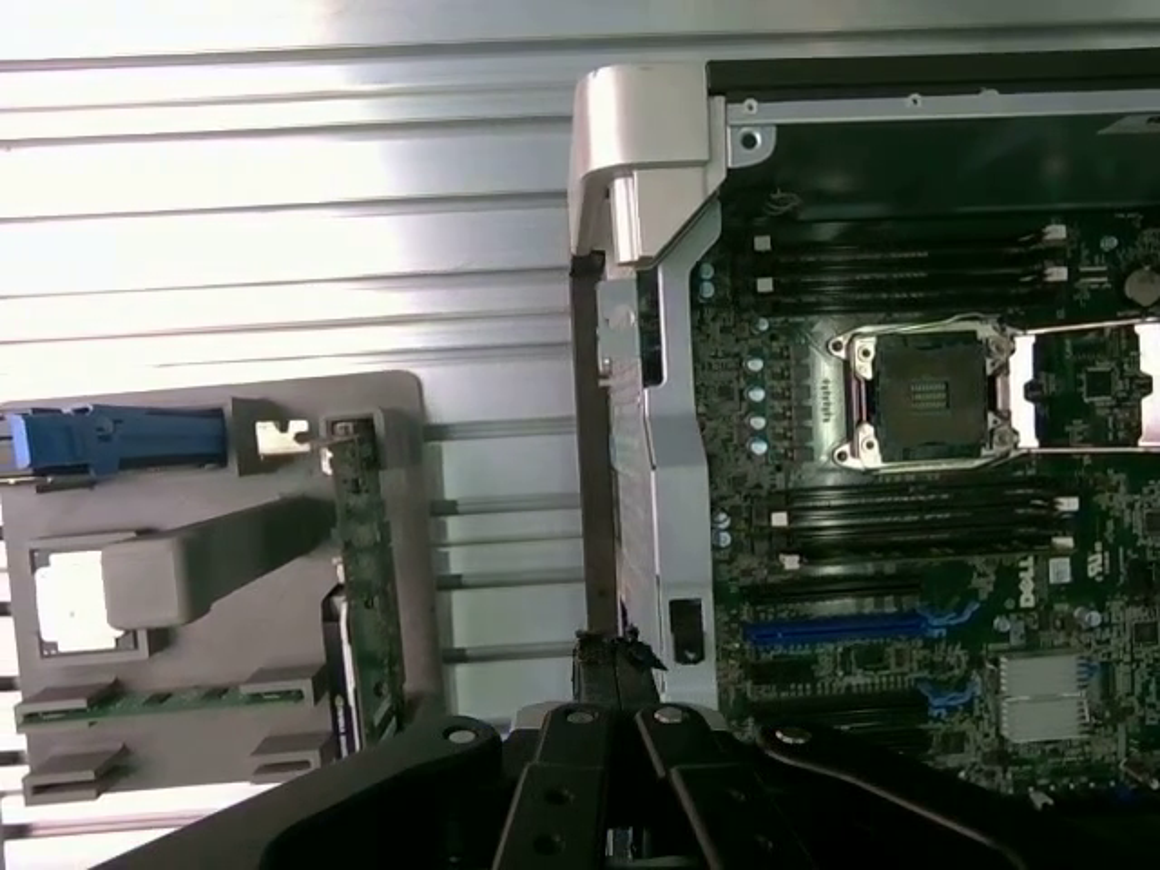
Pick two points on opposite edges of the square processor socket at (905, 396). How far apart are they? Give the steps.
Physical size ≈ 7.8 cm
Opposite edges: (850, 399), (1002, 393)
Size in the image = √((1002 − 850)² + (399 − 393)²) = 152 px
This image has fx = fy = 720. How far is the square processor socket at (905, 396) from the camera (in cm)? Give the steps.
Distance = focal length × physical size / size in the image = 720 × 7.8 / 152 = 36.9 cm
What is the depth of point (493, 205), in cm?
37.5
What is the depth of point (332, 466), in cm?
29.1
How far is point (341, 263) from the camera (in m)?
0.374
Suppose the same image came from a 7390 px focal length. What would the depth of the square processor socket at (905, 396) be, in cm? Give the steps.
Distance = focal length × physical size / size in the image = 7390 × 7.8 / 152 = 379.2 cm
